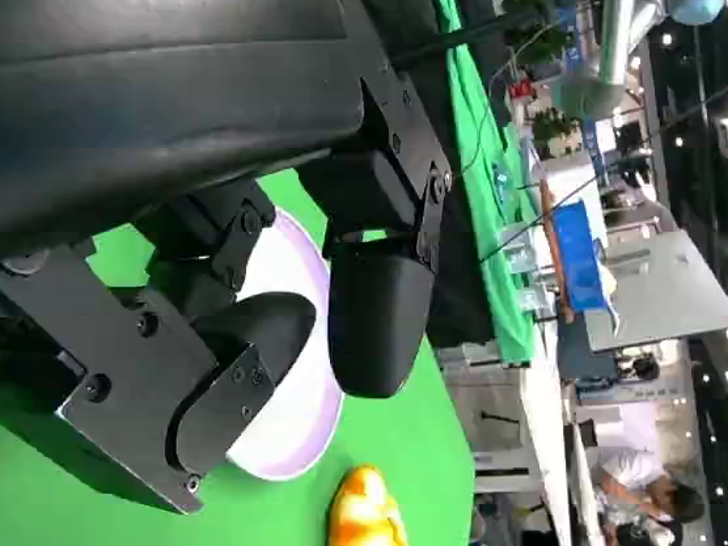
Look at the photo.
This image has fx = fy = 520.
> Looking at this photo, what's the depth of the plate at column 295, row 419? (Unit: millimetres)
397 millimetres
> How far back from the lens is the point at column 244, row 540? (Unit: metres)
0.322 metres
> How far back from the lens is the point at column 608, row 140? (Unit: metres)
4.466 metres
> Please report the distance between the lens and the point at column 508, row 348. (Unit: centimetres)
109.7 centimetres
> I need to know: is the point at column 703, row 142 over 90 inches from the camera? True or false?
true
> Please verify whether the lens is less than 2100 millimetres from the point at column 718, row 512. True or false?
false
